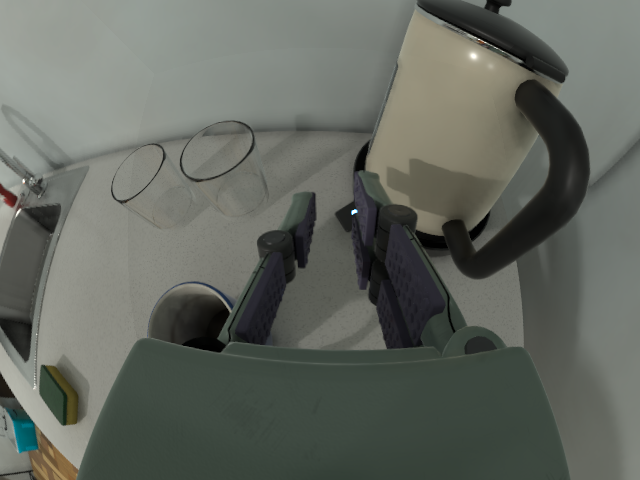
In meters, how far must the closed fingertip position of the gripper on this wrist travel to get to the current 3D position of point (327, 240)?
0.14

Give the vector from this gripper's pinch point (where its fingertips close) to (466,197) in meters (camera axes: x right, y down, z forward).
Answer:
(0.111, -0.024, 0.042)

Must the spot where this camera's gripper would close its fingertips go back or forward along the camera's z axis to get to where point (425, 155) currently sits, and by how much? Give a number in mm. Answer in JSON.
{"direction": "forward", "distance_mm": 32}

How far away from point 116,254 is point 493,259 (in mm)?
434

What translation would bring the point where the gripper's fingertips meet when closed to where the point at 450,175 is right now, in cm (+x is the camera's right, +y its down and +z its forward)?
(8.9, -3.7, 3.0)

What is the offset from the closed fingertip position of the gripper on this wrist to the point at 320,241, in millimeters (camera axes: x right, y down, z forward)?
(-7, 12, 136)

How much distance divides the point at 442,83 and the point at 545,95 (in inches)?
2.48

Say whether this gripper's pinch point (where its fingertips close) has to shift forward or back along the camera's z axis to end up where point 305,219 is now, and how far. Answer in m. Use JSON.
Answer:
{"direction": "back", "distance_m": 0.017}

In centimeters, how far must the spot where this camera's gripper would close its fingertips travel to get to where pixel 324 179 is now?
18.0

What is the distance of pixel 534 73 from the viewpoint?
0.240ft

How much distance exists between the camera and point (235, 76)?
0.814 ft

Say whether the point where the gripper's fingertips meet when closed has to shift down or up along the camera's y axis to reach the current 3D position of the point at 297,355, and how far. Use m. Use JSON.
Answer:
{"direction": "down", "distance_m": 0.033}

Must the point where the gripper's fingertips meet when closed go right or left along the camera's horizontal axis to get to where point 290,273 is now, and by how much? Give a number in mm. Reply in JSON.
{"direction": "left", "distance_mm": 20}

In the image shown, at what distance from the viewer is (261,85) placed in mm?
263

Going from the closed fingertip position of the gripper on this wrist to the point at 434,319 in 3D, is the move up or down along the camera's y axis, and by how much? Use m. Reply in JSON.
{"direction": "down", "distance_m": 0.030}

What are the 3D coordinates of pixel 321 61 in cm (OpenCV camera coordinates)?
(0.2, -20.4, 22.9)

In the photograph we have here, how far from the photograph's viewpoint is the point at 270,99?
0.934ft

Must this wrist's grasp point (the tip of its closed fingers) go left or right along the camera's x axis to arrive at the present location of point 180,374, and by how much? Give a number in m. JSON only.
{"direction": "left", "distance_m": 0.032}

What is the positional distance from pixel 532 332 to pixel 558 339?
0.11 metres

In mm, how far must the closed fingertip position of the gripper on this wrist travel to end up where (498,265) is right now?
114
